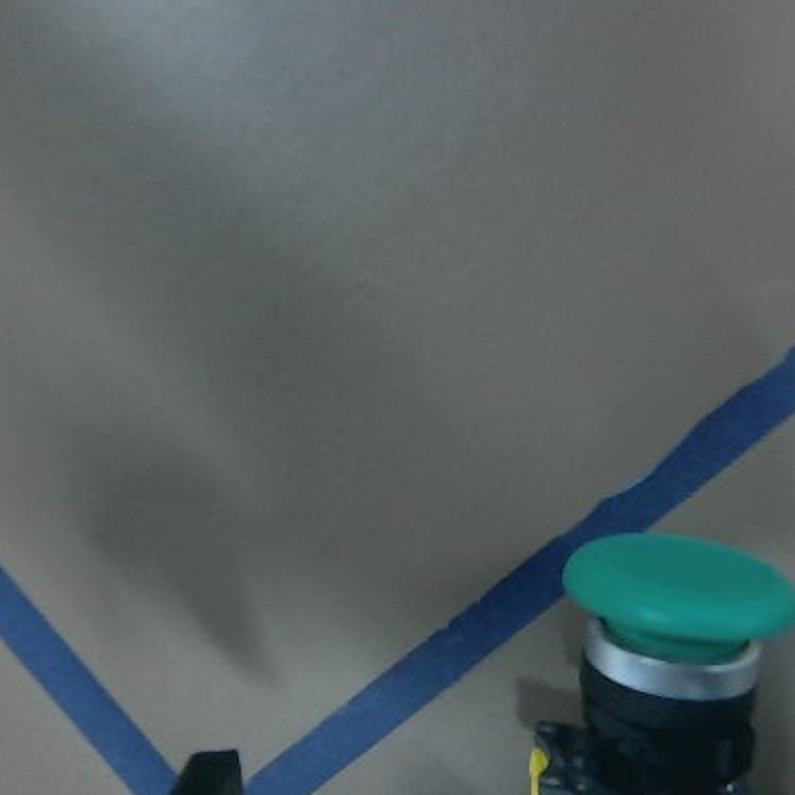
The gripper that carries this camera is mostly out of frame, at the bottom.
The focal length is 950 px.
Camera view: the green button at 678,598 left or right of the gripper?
Right

